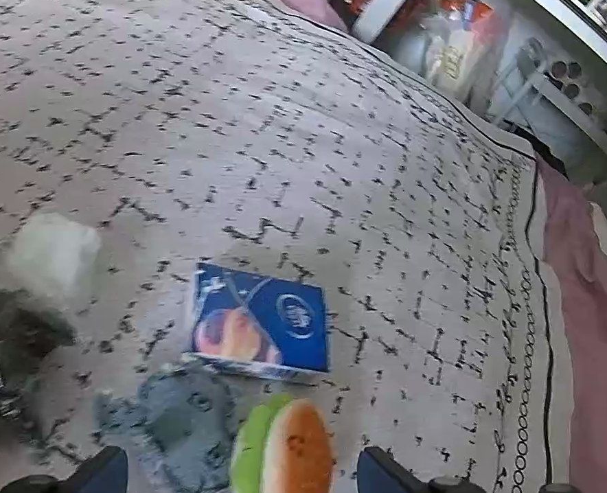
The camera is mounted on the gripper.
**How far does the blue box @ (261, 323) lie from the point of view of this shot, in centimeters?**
24.5 cm

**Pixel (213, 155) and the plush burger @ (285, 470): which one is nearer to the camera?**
the plush burger @ (285, 470)

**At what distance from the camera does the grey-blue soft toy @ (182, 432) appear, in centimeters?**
19.4 cm

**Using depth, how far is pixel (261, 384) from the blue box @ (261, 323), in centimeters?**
3.3 cm

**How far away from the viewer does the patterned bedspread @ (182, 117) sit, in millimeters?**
369 mm

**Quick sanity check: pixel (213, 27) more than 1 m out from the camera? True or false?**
false

